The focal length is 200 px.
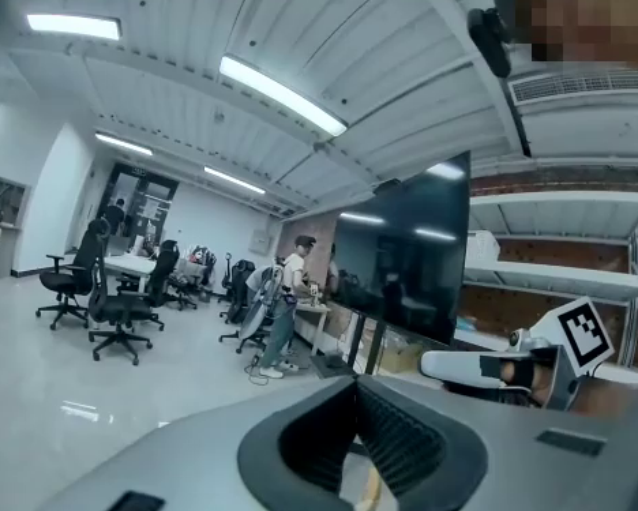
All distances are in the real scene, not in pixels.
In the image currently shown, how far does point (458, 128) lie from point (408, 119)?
1.661 feet

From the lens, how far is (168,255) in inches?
87.92

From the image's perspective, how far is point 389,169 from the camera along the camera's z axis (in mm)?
2710

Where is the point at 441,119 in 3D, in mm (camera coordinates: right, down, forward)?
(1095, -1349, 1591)

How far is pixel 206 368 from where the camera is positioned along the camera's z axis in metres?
1.72

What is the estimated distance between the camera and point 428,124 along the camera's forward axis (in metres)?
1.72

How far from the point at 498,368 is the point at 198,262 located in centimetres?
430.7

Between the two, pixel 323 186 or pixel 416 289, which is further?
pixel 323 186

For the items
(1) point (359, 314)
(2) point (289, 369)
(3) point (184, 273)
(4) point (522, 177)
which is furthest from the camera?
(3) point (184, 273)

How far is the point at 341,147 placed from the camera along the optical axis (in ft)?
8.54

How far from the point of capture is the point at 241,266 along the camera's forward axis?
2.65m

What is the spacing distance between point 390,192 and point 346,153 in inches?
77.66

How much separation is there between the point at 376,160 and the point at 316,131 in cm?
85.8

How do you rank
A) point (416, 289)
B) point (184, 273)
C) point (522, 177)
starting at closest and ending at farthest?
point (416, 289) → point (522, 177) → point (184, 273)

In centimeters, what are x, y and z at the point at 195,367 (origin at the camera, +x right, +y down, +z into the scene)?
(-120.8, 101.1, 168.3)

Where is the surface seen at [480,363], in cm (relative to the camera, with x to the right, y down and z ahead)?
(13.4, 8.9, 12.5)

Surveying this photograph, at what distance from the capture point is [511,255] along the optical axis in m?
1.20

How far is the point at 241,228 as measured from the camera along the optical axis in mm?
5210

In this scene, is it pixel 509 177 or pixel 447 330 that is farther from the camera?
pixel 509 177

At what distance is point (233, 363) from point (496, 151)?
3.58 metres

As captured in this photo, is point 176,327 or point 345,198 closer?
point 176,327

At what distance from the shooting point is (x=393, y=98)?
1606 mm

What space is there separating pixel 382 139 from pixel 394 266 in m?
1.99
